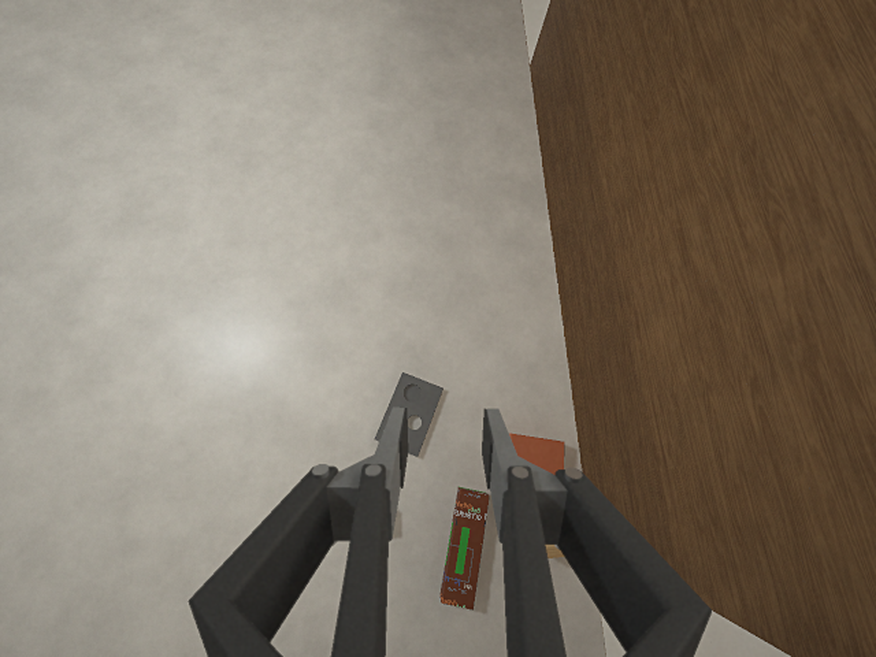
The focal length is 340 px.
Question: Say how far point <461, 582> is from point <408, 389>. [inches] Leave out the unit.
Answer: 8.4

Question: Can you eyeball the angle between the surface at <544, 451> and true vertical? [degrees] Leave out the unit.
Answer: 90

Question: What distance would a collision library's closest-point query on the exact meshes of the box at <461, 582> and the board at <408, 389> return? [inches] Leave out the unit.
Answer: 2.3

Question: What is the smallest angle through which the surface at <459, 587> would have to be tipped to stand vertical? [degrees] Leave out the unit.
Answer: 90

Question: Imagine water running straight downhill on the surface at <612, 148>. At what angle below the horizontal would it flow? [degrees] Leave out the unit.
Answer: 90

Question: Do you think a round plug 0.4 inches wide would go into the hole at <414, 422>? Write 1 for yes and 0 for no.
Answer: 1

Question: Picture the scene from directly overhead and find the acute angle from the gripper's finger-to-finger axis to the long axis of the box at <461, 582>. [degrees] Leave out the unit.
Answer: 79

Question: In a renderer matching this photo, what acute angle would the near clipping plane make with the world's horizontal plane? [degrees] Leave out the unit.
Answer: 18

